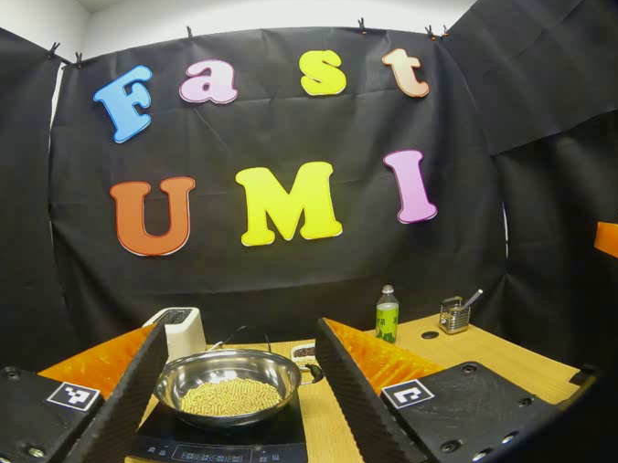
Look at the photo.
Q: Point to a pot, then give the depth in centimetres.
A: (228,386), 51.1cm
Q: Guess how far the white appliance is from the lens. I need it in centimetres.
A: ~60.3cm
